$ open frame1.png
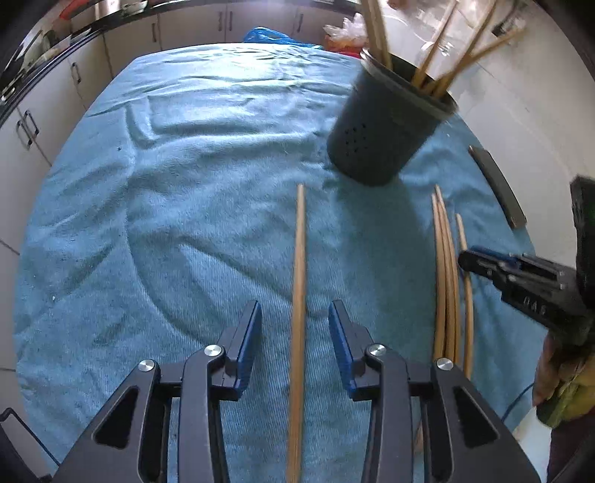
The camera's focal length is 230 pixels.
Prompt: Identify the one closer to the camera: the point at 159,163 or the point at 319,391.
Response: The point at 319,391

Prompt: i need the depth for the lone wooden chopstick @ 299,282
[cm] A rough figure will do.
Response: Approximately 14cm

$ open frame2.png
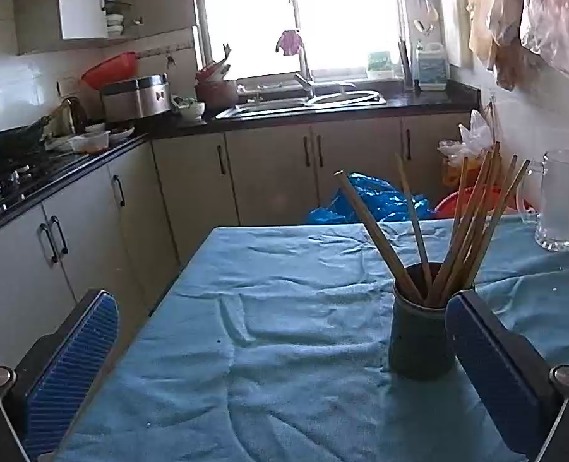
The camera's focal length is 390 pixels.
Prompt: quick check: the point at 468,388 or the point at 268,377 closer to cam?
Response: The point at 468,388

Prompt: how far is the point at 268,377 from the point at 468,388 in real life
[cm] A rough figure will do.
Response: Approximately 21cm

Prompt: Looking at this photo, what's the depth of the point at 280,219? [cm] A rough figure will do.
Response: Approximately 173cm

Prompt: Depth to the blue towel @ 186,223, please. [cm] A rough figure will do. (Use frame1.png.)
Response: Approximately 14cm

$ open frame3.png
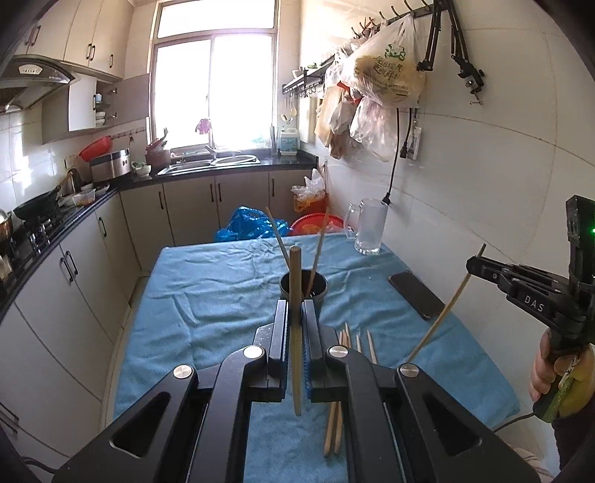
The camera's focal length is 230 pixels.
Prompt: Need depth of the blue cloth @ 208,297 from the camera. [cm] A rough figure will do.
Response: Approximately 47cm

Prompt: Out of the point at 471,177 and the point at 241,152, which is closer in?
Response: The point at 471,177

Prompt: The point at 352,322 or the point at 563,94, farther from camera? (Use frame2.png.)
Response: The point at 563,94

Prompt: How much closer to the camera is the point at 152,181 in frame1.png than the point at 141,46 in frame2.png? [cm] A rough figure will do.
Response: 181cm

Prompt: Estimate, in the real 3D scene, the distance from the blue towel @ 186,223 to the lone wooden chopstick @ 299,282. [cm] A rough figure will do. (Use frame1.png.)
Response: Approximately 9cm

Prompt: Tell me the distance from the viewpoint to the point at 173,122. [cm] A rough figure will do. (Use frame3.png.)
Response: Approximately 161cm

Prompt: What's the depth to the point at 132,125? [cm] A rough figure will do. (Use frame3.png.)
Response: Approximately 141cm

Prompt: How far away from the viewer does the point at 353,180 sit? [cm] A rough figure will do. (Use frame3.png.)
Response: Approximately 110cm

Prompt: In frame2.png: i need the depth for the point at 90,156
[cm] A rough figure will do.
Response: Approximately 128cm

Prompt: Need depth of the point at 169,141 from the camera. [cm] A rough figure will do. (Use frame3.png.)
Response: Approximately 168cm

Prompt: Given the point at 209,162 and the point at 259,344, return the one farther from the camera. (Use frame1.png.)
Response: The point at 209,162

